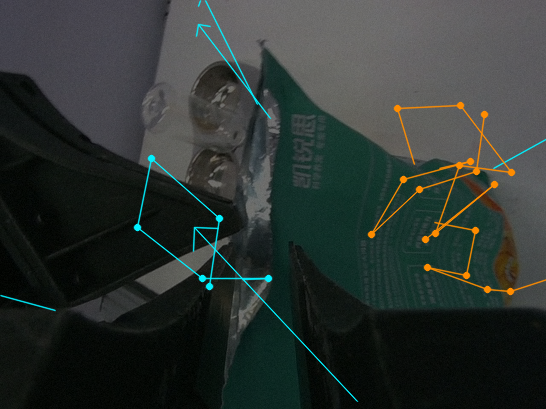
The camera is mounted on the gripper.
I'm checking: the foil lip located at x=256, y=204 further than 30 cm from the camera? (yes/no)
No
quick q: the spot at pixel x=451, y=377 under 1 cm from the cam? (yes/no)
No
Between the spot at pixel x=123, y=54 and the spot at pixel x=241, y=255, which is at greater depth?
The spot at pixel x=123, y=54
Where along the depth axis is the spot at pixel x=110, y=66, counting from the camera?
77 cm
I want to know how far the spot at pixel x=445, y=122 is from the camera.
43 cm
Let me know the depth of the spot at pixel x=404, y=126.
46 cm
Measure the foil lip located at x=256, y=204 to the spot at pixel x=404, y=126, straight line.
37 cm
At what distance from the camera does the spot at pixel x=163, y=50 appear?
79 cm
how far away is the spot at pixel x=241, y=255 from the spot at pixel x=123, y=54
81 cm
